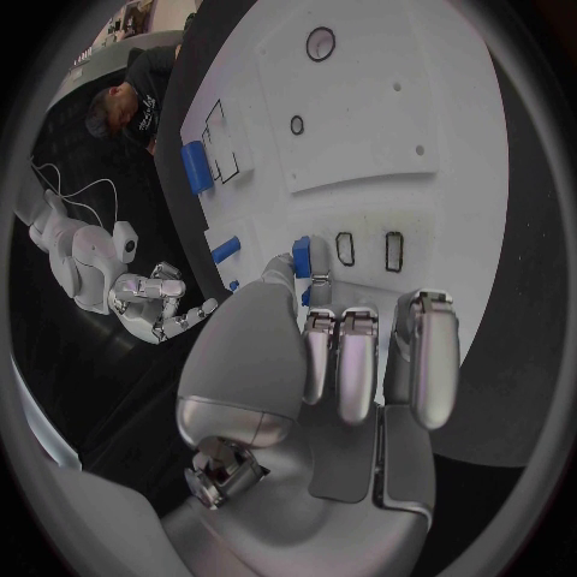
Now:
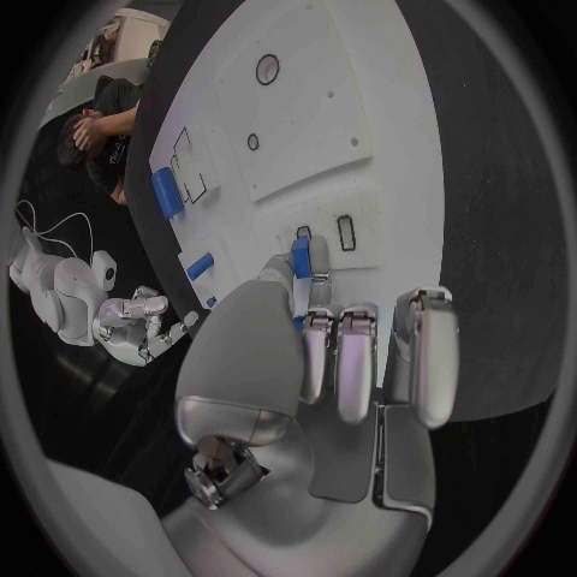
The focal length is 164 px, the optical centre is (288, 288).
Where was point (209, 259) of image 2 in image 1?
[236, 243]
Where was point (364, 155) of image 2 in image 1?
[429, 169]
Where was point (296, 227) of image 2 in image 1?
[336, 232]
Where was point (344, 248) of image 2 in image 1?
[388, 267]
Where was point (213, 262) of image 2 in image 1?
[240, 247]
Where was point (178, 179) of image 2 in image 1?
[209, 155]
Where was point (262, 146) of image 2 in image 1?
[307, 131]
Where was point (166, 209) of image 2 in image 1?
[195, 185]
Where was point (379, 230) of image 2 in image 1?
[430, 257]
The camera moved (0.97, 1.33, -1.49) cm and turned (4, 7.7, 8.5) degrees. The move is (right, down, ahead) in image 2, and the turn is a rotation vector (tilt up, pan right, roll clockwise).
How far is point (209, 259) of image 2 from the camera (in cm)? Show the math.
In image 1: (236, 243)
Lens distortion: too large to triangulate
Estimated depth ≈ 21.4 cm
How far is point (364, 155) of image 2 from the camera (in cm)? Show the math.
In image 1: (429, 169)
Lens distortion: too large to triangulate
Estimated depth ≈ 9.2 cm
